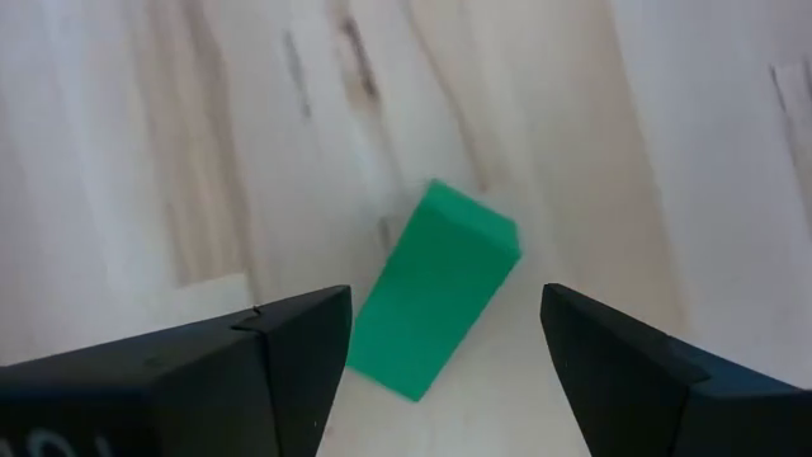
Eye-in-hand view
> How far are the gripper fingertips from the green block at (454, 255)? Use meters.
0.013
